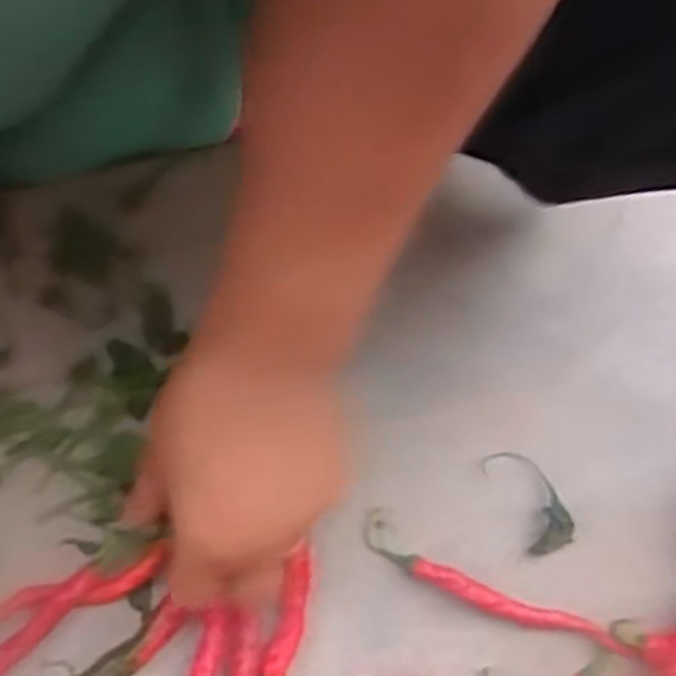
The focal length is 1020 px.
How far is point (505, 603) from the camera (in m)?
0.485
